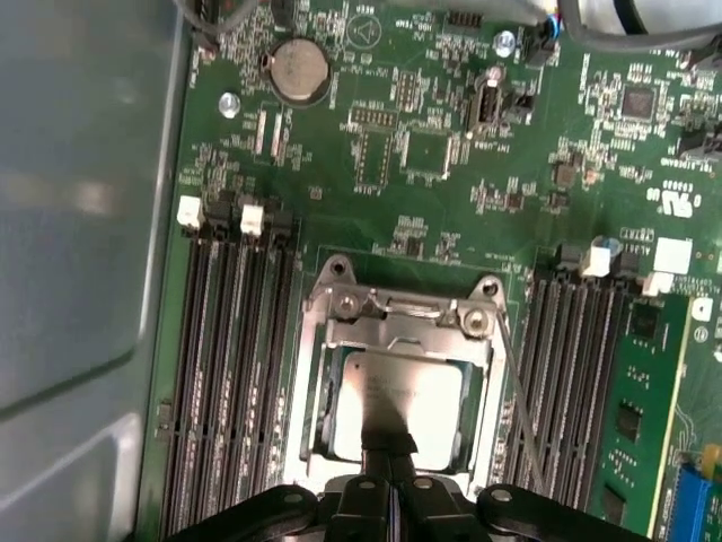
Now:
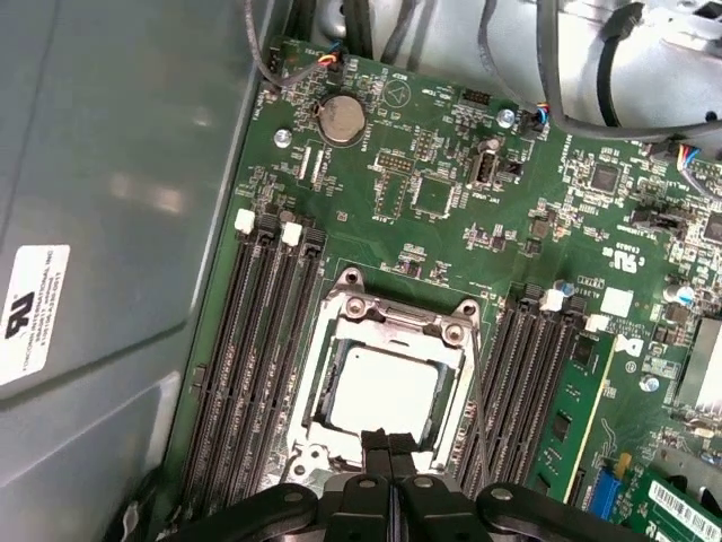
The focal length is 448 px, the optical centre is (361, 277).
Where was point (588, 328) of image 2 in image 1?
[646, 291]
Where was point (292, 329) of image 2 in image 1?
[272, 341]
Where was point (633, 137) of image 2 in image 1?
[669, 43]
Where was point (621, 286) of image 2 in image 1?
[675, 235]
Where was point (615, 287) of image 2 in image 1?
[668, 237]
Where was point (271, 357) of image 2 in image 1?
[250, 379]
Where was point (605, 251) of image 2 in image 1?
[650, 193]
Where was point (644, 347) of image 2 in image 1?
[715, 307]
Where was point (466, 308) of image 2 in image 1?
[486, 288]
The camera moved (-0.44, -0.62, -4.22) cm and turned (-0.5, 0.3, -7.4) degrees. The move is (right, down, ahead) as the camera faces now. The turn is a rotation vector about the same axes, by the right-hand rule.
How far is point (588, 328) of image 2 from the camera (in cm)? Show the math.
In image 1: (646, 291)
Lens distortion: small
Corrected for the turn = (646, 291) rotated by (0.5, -0.3, 7.4) degrees = (639, 323)
Parallax in x = 639 - 588 = 51 px
Pixels from centre = 639 - 361 = 278 px
Depth = (focal length * move right - pixels from centre * move ahead) / parallax = (448 * (-0.44) - 278 * (-4.22)) / 51 = (-197.12 - (-1173.16)) / 51 = 976.04 / 51 = 19.1 cm
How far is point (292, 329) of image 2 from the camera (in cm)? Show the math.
In image 1: (272, 341)
Lens distortion: small
Corrected for the turn = (272, 341) rotated by (0.5, -0.3, 7.4) degrees = (262, 325)
Parallax in x = 262 - 292 = -30 px
Pixels from centre = 262 - 361 = -99 px
Depth = (focal length * move right - pixels from centre * move ahead) / parallax = (448 * (-0.44) - (-99) * (-4.22)) / (-30) = (-197.12 - 417.78) / (-30) = -614.9 / (-30) = 20.5 cm
